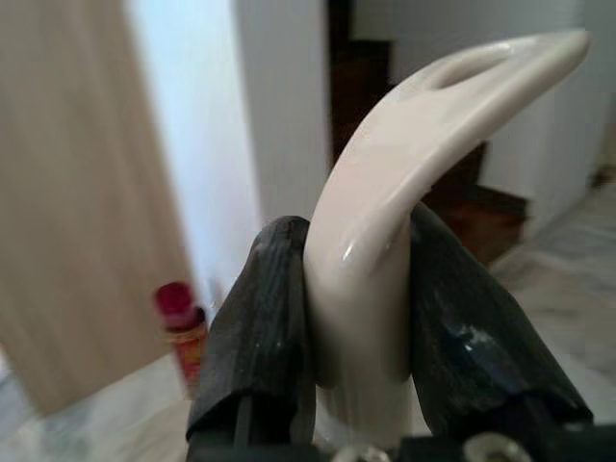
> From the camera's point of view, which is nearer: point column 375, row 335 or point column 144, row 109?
point column 375, row 335
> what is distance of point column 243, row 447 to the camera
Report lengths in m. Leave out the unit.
0.081
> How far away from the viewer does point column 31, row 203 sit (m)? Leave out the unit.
0.801
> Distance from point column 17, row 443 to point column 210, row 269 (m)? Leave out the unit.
0.614
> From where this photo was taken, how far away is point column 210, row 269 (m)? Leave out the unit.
0.897
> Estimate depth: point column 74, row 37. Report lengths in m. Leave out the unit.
0.776
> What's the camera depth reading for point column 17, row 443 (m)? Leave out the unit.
0.920
